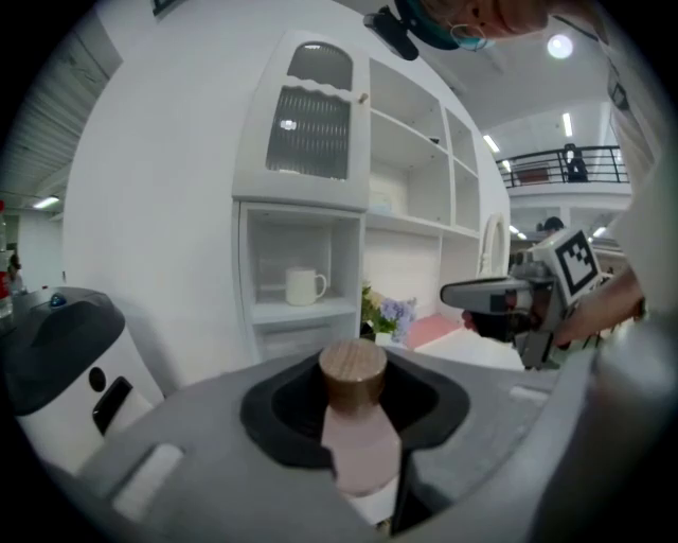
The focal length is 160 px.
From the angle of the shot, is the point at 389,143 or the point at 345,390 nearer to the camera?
the point at 345,390

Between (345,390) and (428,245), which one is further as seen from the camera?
(428,245)

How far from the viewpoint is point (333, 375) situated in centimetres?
7.4

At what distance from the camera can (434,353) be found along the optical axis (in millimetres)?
560

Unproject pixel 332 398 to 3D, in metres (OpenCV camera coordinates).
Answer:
(-0.007, 0.076, 0.082)

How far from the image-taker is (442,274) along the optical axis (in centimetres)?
89.2

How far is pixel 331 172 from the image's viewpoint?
1.027 ft

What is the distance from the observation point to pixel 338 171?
319 millimetres

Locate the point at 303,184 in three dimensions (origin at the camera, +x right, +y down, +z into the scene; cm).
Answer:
(-8.1, -17.9, 29.4)

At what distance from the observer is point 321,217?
1.297 feet

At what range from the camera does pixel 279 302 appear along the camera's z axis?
15.86 inches

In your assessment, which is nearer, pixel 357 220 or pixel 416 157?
pixel 357 220

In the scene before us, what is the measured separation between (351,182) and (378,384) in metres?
0.369

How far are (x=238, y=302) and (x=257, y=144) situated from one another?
31.4 centimetres

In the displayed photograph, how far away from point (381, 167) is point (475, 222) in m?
0.554

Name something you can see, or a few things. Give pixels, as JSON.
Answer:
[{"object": "small bottle", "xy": [358, 435]}]

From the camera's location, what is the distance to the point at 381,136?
18.46 inches

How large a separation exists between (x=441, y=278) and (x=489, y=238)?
730 mm
